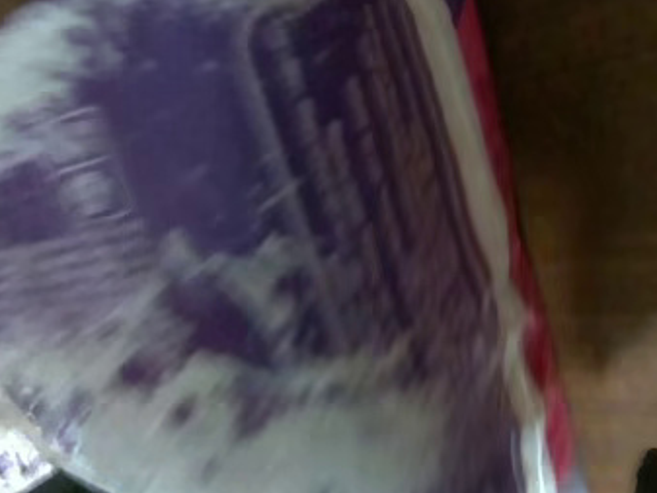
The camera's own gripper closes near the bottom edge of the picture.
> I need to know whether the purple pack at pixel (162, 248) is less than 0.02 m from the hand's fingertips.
Nope.
